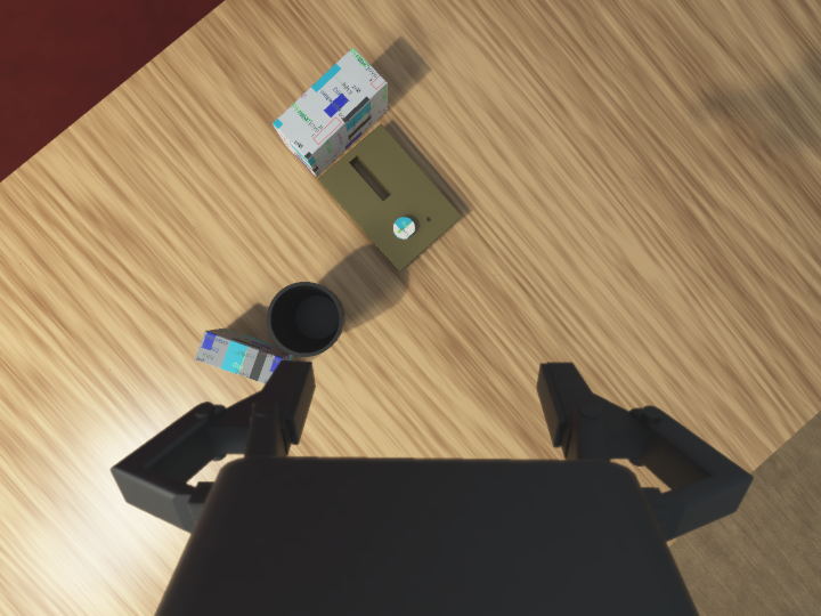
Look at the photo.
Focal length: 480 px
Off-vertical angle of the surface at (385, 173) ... 89°
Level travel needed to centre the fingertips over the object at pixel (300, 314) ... 80 millimeters
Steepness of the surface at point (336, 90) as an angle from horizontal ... 0°
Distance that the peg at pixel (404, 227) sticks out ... 7 millimeters
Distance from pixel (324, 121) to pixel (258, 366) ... 222 millimeters
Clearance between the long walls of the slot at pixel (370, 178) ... 11 millimeters
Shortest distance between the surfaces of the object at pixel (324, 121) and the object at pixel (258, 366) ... 171 millimeters
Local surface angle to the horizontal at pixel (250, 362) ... 0°
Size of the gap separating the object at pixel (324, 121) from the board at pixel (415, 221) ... 6 millimeters
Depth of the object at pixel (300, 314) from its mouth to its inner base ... 72 millimeters
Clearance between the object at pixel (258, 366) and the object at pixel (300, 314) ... 11 millimeters
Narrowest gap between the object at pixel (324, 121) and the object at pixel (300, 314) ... 108 millimeters
